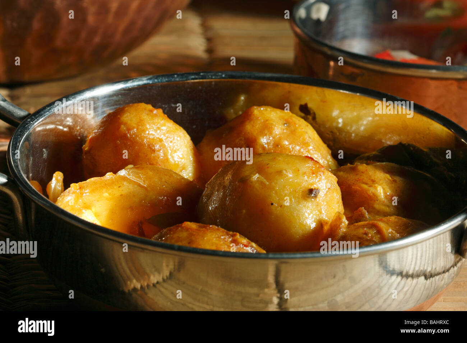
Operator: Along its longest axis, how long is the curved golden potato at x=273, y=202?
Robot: approximately 0.042 m
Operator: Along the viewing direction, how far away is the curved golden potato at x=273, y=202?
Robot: approximately 0.253 m
